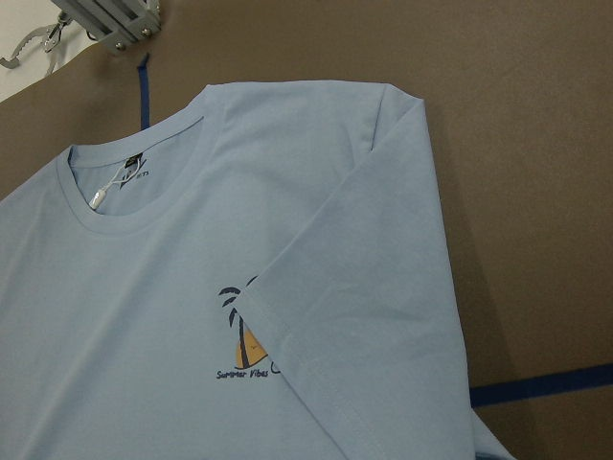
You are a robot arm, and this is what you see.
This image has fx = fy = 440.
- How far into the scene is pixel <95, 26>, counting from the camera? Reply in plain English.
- The camera sees pixel <95, 26> at a depth of 0.420 metres.
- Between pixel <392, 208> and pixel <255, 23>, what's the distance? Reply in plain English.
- In the real scene, pixel <392, 208> and pixel <255, 23> are separated by 0.224 metres, point to point.
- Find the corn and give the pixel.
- I can't find the corn in this picture.
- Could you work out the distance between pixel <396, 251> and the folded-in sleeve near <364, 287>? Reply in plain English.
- The estimated distance from the folded-in sleeve near <364, 287> to pixel <396, 251> is 0.031 metres.
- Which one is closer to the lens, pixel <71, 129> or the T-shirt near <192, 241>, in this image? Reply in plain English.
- In this photo, of pixel <71, 129> and the T-shirt near <192, 241>, the one closer to the camera is the T-shirt near <192, 241>.
